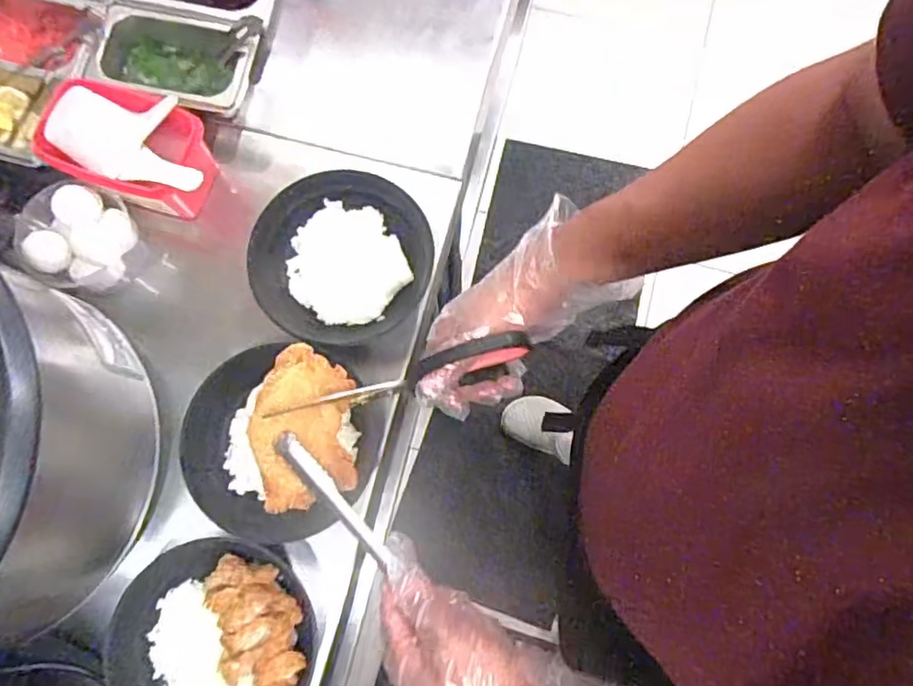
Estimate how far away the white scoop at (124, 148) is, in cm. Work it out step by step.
Edge pixels: (51, 144), (199, 170)
Physical span ≈ 15.4 cm
Apparent span = √((199 - 51)² + (170 - 144)²) = 150 px
Focal length ≈ 630 px
Depth = focal length × physical span / apparent span = 630 × 15.4 / 150 = 64.7 cm
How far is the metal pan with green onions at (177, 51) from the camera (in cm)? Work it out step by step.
Edge pixels: (102, 31), (258, 67)
Physical span ≈ 18.1 cm
Apparent span = √((258 - 102)² + (67 - 31)²) = 160 px
Depth = focal length × physical span / apparent span = 630 × 18.1 / 160 = 71.3 cm
